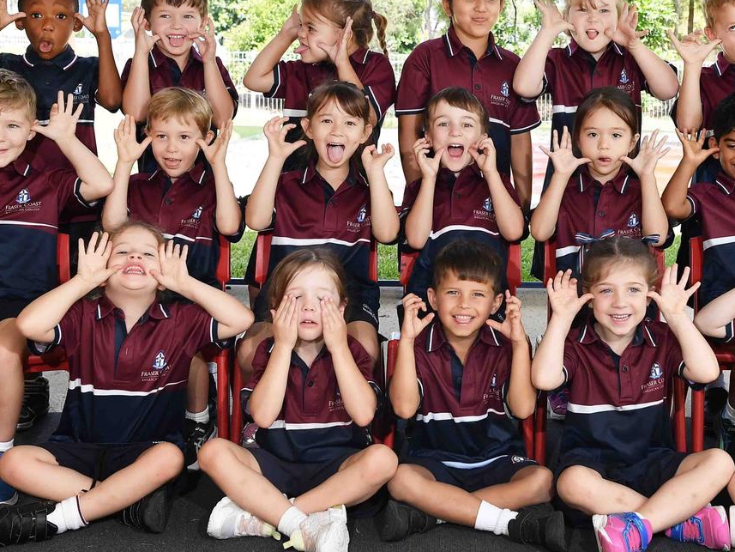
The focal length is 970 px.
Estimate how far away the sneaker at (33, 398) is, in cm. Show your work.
Edges: (38, 372), (29, 430)
True size across the view ≈ 20.7 cm
Apparent size = √((38 − 29)² + (430 − 372)²) = 59 px
Distance = focal length × true size ÷ apparent size = 970 × 20.7 ÷ 59 = 340.3 cm
